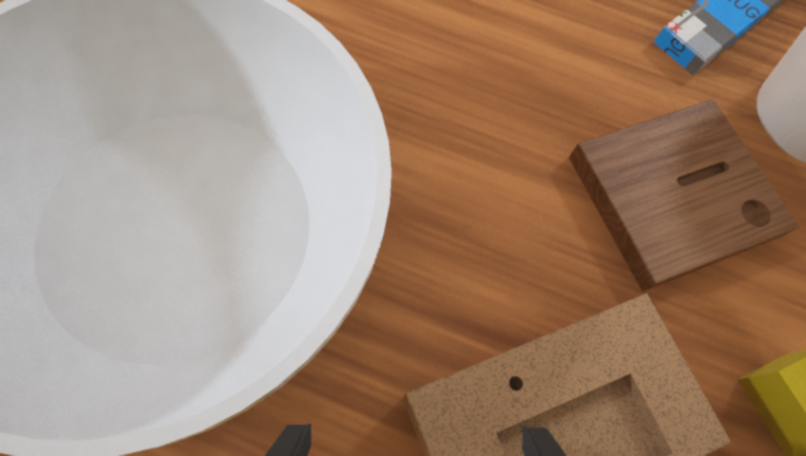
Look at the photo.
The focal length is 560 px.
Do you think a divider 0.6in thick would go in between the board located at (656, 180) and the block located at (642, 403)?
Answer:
no
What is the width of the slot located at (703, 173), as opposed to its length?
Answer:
0.2in
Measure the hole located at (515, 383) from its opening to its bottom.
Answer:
0.4in
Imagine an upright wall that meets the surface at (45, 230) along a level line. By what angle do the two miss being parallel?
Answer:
90 degrees
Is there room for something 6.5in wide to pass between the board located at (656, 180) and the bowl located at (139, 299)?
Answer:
no
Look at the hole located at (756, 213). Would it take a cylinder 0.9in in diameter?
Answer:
no
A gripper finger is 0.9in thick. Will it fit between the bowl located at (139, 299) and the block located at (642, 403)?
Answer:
yes
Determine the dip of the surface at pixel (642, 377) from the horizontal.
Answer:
0 degrees
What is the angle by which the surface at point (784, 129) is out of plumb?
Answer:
9 degrees
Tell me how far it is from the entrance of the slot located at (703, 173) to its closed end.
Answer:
0.2in
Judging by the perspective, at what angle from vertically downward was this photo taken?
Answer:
22 degrees
